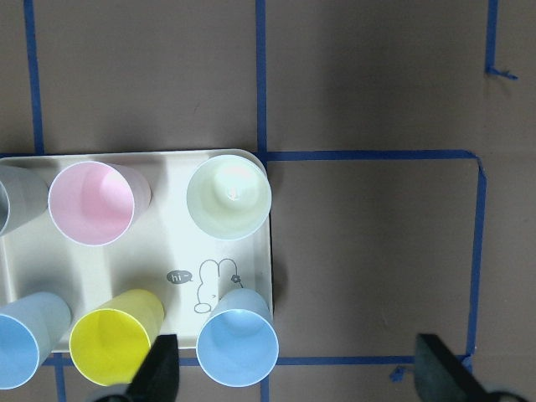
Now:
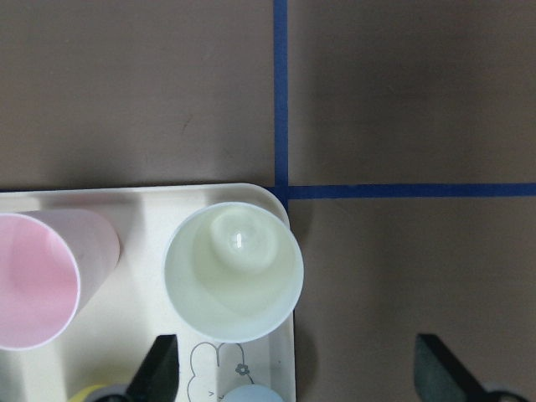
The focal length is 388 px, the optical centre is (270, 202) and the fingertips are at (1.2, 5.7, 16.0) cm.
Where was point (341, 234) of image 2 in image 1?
[303, 185]
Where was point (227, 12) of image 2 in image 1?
[224, 30]
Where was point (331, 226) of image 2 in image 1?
[296, 180]
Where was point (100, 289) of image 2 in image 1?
[137, 221]
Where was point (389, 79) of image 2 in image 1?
[338, 77]
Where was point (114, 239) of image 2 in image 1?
[147, 188]
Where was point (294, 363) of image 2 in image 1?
[271, 273]
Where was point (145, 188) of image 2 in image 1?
[168, 152]
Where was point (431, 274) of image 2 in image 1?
[366, 213]
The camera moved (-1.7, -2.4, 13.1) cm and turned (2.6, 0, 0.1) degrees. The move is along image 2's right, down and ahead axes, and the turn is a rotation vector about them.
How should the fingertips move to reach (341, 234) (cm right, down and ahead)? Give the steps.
Same point in image 1: (303, 185)
Lens distortion: small
Corrected for the turn = (303, 185) rotated by (-2.6, 0, -0.1) degrees = (303, 203)
Parallax in x = 303 − 341 = -38 px
Pixels from centre = 303 − 270 = 33 px
Depth = (focal length × move right − pixels from centre × move ahead) ÷ parallax = (388 × (-1.7) − 33 × 13.1) ÷ (-38) = (-659.6 − 432.3) ÷ (-38) = -1091.9 ÷ (-38) = 28.7 cm
Right of the camera = (x − centre x) × depth ÷ focal length = (341 − 270) × 28.7 ÷ 388 = 5.3 cm
Down from the camera = (y − centre y) × depth ÷ focal length = (234 − 202) × 28.7 ÷ 388 = 2.4 cm
Offset = (right, down, depth) − fingertips = (5.3, 2.4, 28.7) − (1.2, 5.7, 16.0) = (4.1, -3.3, 12.7) cm
Would closing now pinch that exact spot? no
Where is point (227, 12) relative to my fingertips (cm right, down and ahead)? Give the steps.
Same point in image 1: (224, 30)
Lens distortion: small
Corrected for the turn = (224, 30) rotated by (-2.6, 0, -0.1) degrees = (225, 51)
Parallax in y = 51 − 12 = 39 px
Pixels from centre = 51 − 202 = -151 px
Depth = (focal length × move down − pixels from centre × move ahead) ÷ parallax = (388 × (-2.4) − (-151) × 13.1) ÷ 39 = (-931.2 − (-1978.1)) ÷ 39 = 1046.9 ÷ 39 = 26.8 cm
Right of the camera = (x − centre x) × depth ÷ focal length = (227 − 270) × 26.8 ÷ 388 = -3.0 cm
Down from the camera = (y − centre y) × depth ÷ focal length = (12 − 202) × 26.8 ÷ 388 = -13.1 cm
Offset = (right, down, depth) − fingertips = (-3.0, -13.1, 26.8) − (1.2, 5.7, 16.0) = (-4.2, -18.8, 10.8) cm
Would closing now pinch that exact spot? no
